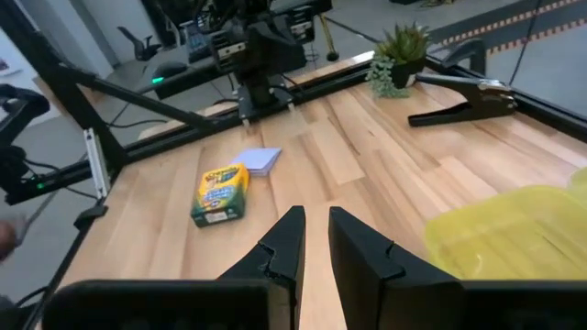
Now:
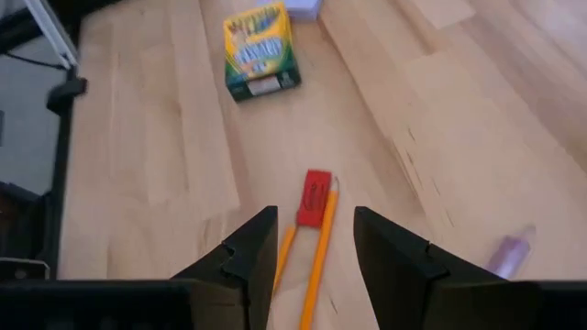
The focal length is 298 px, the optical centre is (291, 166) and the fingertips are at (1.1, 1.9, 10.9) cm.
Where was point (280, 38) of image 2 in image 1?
[234, 186]
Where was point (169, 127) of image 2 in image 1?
[148, 243]
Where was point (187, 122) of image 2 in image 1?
[161, 240]
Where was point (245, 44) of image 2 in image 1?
[212, 189]
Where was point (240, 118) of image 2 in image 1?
[197, 239]
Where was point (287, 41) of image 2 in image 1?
[239, 188]
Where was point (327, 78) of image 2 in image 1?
[261, 214]
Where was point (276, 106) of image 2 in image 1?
[222, 231]
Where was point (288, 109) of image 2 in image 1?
[230, 233]
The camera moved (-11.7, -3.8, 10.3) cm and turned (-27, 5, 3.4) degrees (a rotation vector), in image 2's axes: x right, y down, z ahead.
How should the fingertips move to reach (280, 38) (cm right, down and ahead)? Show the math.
Match in image 1: (234, 186)
Lens distortion: small
Without the rotation = (234, 186) rotated by (27, -5, -3.4) degrees = (197, 42)
Shift in x = 197 - 280 = -83 px
Pixels from centre = 197 - 291 = -94 px
Depth = (focal length * move right - pixels from centre * move ahead) / shift = (298 * (-11.7) - (-94) * 10.3) / (-83) = (-3486.6 - (-968.2)) / (-83) = -2518.4 / (-83) = 30.3 cm
Right of the camera ≈ -1.2 cm
Down from the camera ≈ -13.2 cm
From the fingertips = (right, down, depth) - fingertips = (-1.2, -13.2, 30.3) - (1.1, 1.9, 10.9) = (-2.3, -15.1, 19.4) cm
Would closing now pinch that exact spot? no
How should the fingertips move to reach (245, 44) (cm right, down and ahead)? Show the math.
Match in image 1: (212, 189)
Lens distortion: small
Without the rotation = (212, 189) rotated by (27, -5, -3.4) degrees = (173, 47)
Shift in x = 173 - 245 = -72 px
Pixels from centre = 173 - 291 = -118 px
Depth = (focal length * move right - pixels from centre * move ahead) / shift = (298 * (-11.7) - (-118) * 10.3) / (-72) = (-3486.6 - (-1215.4)) / (-72) = -2271.2 / (-72) = 31.5 cm
Right of the camera = (x - centre x) * depth / focal length = (245 - 291) * 31.5 / 298 = -4.9 cm
Down from the camera = (y - centre y) * depth / focal length = (44 - 166) * 31.5 / 298 = -12.9 cm
From the fingertips = (right, down, depth) - fingertips = (-4.9, -12.9, 31.5) - (1.1, 1.9, 10.9) = (-6.0, -14.8, 20.6) cm
Would closing now pinch that exact spot? no
